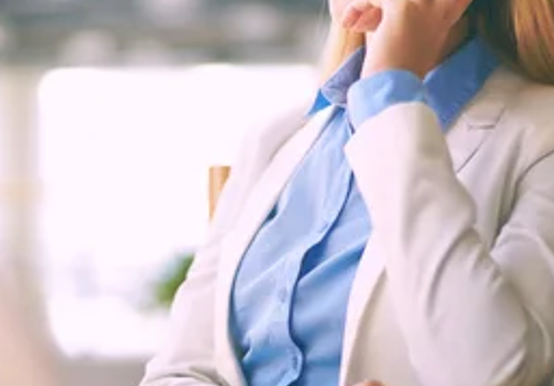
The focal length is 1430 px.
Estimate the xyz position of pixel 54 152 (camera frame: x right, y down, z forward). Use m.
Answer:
(-3.12, -0.57, 19.93)

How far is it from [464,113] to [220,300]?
0.33 metres

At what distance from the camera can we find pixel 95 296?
37.9 ft

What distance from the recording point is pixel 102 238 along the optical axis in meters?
12.7

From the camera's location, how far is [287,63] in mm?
19387

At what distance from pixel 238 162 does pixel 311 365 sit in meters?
0.35

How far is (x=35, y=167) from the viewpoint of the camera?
2003 cm

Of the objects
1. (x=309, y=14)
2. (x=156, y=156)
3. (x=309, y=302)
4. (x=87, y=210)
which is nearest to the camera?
(x=309, y=302)

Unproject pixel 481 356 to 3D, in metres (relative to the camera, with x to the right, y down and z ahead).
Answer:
(0.18, 0.14, 1.24)

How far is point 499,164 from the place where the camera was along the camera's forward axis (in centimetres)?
144

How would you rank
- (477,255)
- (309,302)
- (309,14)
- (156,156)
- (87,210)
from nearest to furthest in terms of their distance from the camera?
(477,255), (309,302), (87,210), (309,14), (156,156)

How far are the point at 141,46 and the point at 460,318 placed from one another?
18153 mm

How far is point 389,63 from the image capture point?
1.37m

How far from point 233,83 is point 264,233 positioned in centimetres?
1816

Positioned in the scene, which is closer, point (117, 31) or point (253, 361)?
point (253, 361)

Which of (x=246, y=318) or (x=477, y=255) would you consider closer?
(x=477, y=255)

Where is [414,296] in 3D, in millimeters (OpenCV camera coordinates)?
(121, 91, 1261)

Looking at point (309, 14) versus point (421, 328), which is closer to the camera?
point (421, 328)

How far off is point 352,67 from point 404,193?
14.9 inches

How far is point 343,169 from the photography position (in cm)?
157

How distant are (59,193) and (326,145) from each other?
21.6 feet

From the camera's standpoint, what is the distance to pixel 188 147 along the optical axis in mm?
19444

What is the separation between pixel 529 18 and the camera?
4.99 feet
